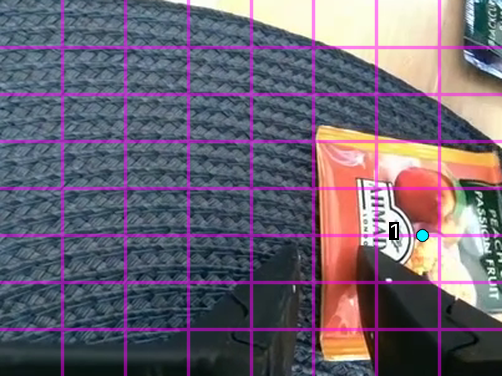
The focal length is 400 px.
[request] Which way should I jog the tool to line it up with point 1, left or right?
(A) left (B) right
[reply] (B) right
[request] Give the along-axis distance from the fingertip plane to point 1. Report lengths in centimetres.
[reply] 0.9 cm
